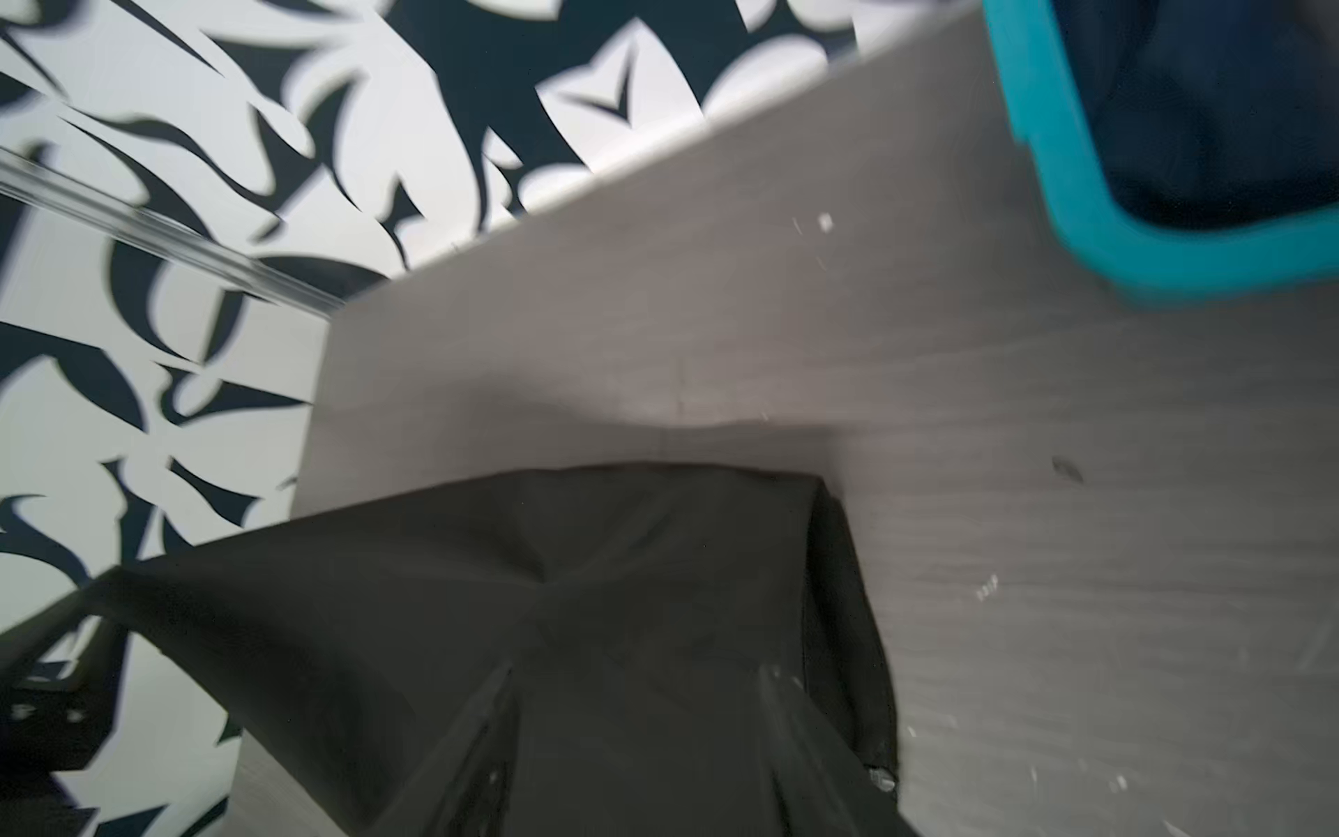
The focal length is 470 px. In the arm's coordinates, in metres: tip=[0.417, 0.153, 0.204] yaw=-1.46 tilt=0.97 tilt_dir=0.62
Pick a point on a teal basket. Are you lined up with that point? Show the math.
Teal basket: at (1169, 266)
Going straight down, the gripper lands at: (845, 633)
Gap right in the image: about 0.118 m
Gap up in the image: about 0.095 m
Image right, in the arm's axes = (cos(yaw), sin(yaw)) = (cos(-1.46), sin(-1.46)) = (0.111, -0.994)
Image up, in the arm's axes = (-sin(yaw), cos(yaw)) = (0.994, 0.111)
Move = gap right * image right + gap up * image up = 0.118 * (0.111, -0.994) + 0.095 * (0.994, 0.111) = (0.108, -0.107) m
Goal = tip + move = (0.417, 0.153) + (0.108, -0.107) = (0.525, 0.046) m
Distance to move = sqrt(0.108^2 + (-0.107)^2) = 0.152 m
Lined up (within 0.02 m)? 0.152 >= 0.02, so no
